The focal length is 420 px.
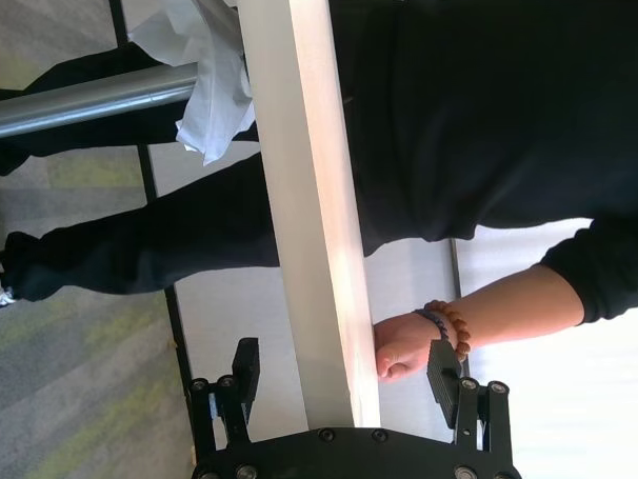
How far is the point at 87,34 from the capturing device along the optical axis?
1.231 meters

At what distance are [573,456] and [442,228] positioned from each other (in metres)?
1.207

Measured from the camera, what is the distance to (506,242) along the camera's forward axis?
122.8 centimetres

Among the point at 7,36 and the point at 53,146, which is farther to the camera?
the point at 7,36

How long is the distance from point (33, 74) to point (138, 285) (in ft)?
2.331

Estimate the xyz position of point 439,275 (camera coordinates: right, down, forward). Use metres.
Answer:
(0.380, 0.113, 1.312)

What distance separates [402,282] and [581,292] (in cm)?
86.1

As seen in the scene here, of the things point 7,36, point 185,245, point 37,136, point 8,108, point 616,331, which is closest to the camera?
point 8,108

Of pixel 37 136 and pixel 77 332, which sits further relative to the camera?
pixel 77 332

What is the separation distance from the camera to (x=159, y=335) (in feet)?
4.632

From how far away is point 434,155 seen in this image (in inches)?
18.87

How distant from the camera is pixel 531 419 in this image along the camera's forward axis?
4.271ft

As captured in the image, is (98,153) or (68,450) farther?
(98,153)

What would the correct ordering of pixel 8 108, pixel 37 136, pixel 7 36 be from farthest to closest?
pixel 7 36 > pixel 37 136 > pixel 8 108

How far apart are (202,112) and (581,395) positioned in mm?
1435

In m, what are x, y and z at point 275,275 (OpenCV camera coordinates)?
(-0.146, 0.119, 1.390)

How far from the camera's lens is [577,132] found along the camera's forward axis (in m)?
0.420

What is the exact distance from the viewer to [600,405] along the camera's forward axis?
1256 mm

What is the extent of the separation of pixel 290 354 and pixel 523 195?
1098mm

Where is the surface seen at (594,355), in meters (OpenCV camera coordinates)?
(0.824, 0.346, 1.236)

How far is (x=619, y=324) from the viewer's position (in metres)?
1.207

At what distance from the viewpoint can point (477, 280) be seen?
4.158 feet

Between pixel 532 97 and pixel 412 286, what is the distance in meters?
0.962
